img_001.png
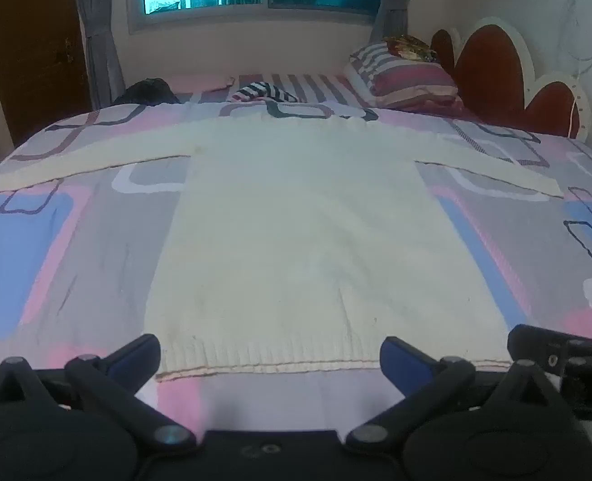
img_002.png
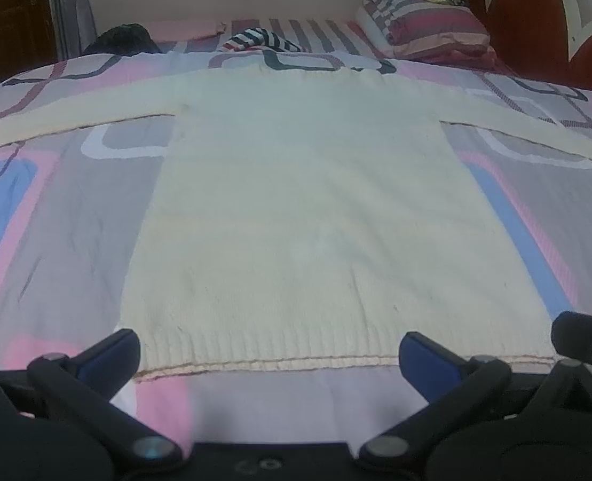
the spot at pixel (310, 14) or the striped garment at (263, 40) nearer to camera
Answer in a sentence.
The striped garment at (263, 40) is the nearer one.

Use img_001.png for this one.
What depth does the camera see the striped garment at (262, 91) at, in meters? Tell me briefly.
1.17 m, roughly.

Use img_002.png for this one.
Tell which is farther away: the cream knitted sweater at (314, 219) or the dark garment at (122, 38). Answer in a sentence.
I think the dark garment.

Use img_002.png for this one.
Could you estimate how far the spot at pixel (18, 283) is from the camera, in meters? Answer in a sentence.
That's 0.29 m.

